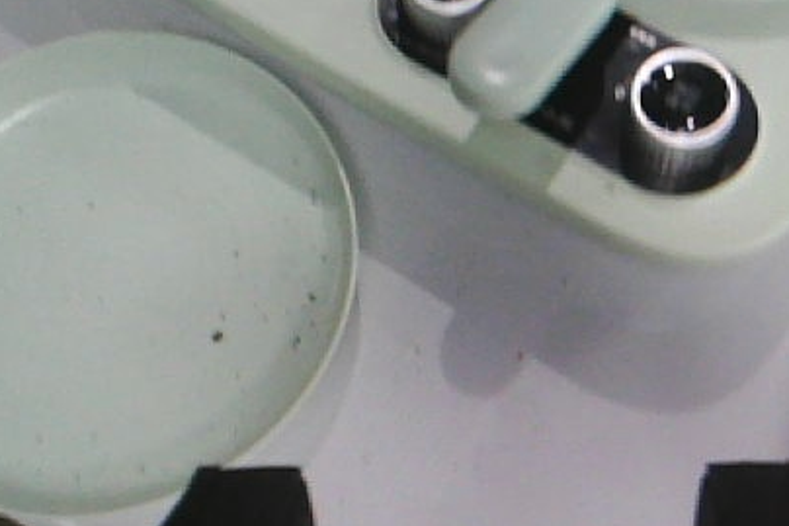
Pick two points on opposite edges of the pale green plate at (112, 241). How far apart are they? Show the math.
Physical span ≈ 17.6 cm
Edge pixels: (110, 34), (110, 507)
Apparent span = 507 - 34 = 473 px
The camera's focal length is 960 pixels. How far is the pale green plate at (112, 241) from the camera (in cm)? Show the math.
Depth = focal length · physical span / apparent span = 960 · 17.6 / 473 = 35.7 cm
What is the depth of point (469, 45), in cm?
27.3
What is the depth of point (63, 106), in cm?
38.0
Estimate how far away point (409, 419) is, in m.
0.34
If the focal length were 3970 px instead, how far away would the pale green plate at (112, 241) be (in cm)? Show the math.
Depth = focal length · physical span / apparent span = 3970 · 17.6 / 473 = 147.7 cm
